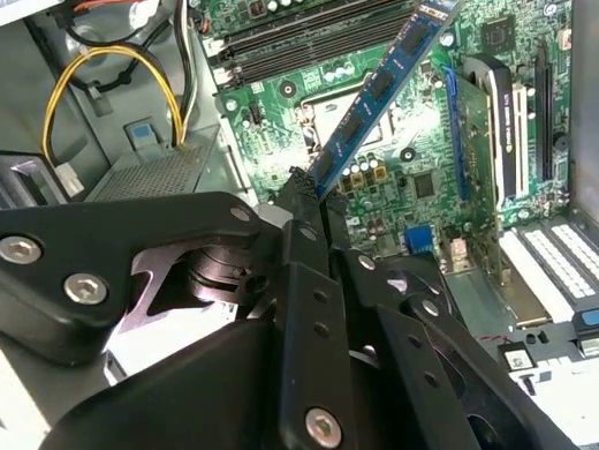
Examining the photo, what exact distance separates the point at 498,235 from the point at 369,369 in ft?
0.836

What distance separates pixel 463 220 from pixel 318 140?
0.144 m

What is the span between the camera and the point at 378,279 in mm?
117

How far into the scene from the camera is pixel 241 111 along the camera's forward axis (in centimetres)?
34.0

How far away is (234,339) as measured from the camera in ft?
0.268

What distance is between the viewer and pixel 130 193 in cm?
28.2

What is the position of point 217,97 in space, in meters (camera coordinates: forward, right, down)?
(0.342, -0.062, -0.095)

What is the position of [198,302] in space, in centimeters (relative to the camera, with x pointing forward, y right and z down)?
(11.5, -2.6, 2.0)

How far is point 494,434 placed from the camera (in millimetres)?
91

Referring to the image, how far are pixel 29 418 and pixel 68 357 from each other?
1.0 cm

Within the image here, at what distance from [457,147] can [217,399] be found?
1.049 feet

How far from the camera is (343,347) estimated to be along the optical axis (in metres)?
0.082

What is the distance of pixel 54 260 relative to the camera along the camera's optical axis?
0.074 meters

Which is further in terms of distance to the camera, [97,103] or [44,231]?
[97,103]

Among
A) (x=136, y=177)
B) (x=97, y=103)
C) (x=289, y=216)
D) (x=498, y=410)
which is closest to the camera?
(x=498, y=410)

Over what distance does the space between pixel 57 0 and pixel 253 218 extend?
12.2 cm

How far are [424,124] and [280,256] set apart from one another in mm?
269

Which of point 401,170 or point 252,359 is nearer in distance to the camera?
point 252,359

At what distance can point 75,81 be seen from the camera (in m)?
0.330

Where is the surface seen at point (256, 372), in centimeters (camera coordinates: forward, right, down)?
(7.7, -0.7, 2.5)

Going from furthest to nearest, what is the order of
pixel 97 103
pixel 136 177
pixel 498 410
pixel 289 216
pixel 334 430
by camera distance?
pixel 97 103, pixel 136 177, pixel 289 216, pixel 498 410, pixel 334 430

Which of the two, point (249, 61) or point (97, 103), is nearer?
point (249, 61)

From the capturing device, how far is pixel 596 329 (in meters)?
0.277
